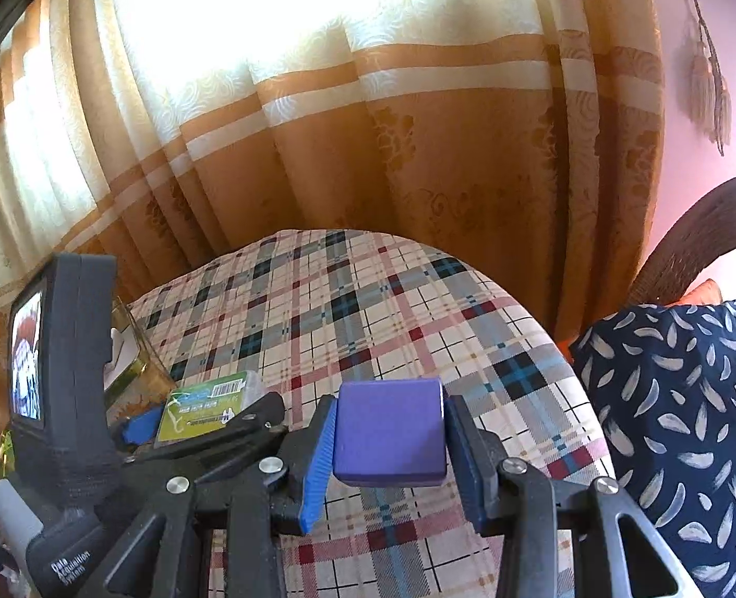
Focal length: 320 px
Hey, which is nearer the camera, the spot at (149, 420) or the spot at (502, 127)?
the spot at (149, 420)
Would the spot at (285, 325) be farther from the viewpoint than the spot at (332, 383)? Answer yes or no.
yes
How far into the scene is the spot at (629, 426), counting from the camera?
approx. 16.5 centimetres
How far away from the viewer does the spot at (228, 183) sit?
approx. 44.9 centimetres
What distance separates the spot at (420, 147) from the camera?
approx. 35.0 centimetres
